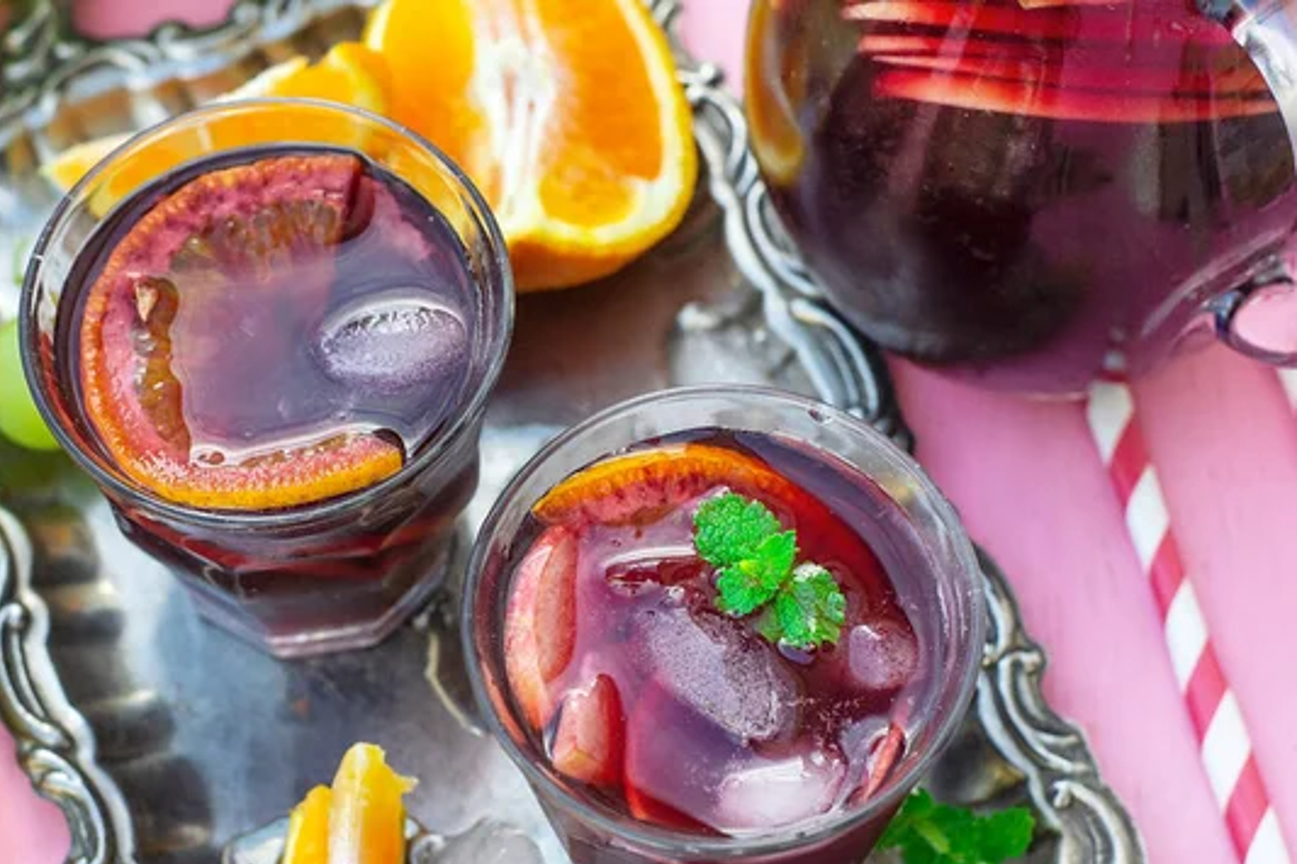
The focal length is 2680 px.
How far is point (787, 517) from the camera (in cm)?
45.3
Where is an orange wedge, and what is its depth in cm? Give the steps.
Pixel: (242, 130)
Edges: (59, 186), (385, 69)
Apparent size = sqrt((385 - 59)**2 + (186 - 69)**2) = 346 px
Actual size ~ 6.7 cm
Depth = focal length * actual size / apparent size = 2680 * 6.7 / 346 = 51.9 cm
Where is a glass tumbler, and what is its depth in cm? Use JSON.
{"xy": [740, 862], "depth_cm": 42.0}
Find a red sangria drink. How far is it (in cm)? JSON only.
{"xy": [723, 651], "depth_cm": 44.0}
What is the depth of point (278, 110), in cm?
50.1
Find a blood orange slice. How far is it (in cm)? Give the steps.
Pixel: (208, 312)
Edges: (193, 505), (254, 161)
Apparent size = sqrt((254 - 193)**2 + (505 - 161)**2) = 349 px
Actual size ~ 6.3 cm
Depth = focal length * actual size / apparent size = 2680 * 6.3 / 349 = 48.4 cm
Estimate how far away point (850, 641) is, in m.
0.441
